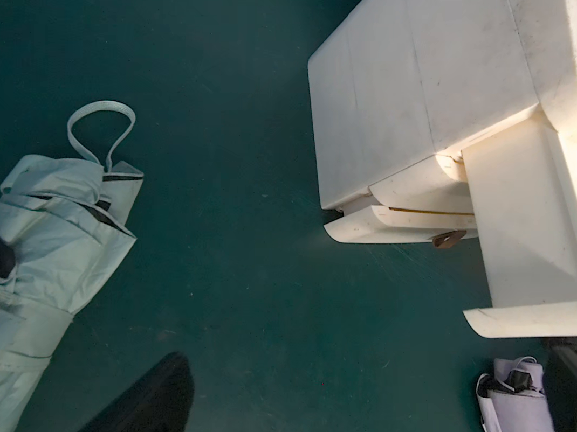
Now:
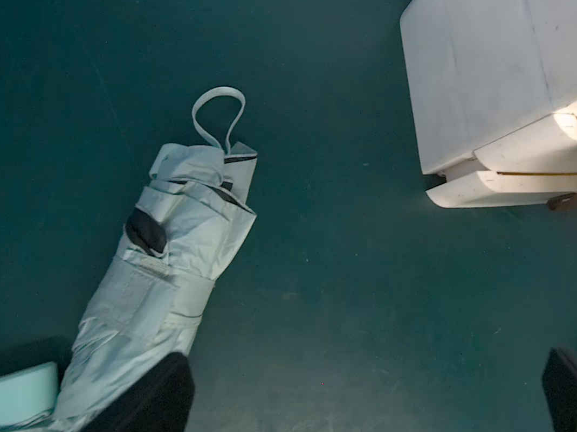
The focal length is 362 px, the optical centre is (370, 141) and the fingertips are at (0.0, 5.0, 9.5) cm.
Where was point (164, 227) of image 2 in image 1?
[13, 247]
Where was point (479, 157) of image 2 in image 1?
[373, 193]
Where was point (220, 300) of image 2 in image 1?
[78, 339]
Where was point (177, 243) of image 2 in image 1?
[29, 267]
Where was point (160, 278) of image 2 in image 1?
[0, 309]
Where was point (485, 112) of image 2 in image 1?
[380, 151]
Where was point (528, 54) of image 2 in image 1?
[416, 103]
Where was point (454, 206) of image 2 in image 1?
[350, 240]
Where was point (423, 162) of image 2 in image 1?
[322, 197]
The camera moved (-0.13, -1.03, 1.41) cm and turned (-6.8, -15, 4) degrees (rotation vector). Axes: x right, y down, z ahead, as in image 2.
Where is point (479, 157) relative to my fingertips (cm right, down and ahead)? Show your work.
In image 1: (373, 193)
Lens distortion: small, but non-square pixels can throw off triangulation
Depth ≈ 27.9 cm
Right of the camera = (x - centre x) · depth / focal length = (479 - 370) · 27.9 / 362 = 8.4 cm
Down from the camera = (y - centre y) · depth / focal length = (157 - 141) · 27.9 / 362 = 1.2 cm
From the fingertips = (right, down, depth) - fingertips = (8.4, 1.2, 27.9) - (0.0, 5.0, 9.5) = (8.4, -3.8, 18.4) cm
Would the fingertips close on that exact spot? no
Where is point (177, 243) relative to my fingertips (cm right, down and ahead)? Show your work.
In image 1: (29, 267)
Lens distortion: small
Corrected for the turn = (29, 267) rotated by (6.8, 15, -4) degrees = (188, 219)
Parallax in y = 219 - 243 = -24 px
Pixels from centre = 219 - 141 = 78 px
Depth = (focal length · move down - pixels from centre · move ahead) / parallax = (362 · (-1.03) - 78 · 1.41) / (-24) = (-372.86 - 109.98) / (-24) = -482.84 / (-24) = 20.1 cm
Right of the camera ≈ -10.8 cm
Down from the camera ≈ 5.3 cm
From the fingertips = (right, down, depth) - fingertips = (-10.8, 5.3, 20.1) - (0.0, 5.0, 9.5) = (-10.8, 0.3, 10.6) cm
Would the fingertips close on that exact spot? no
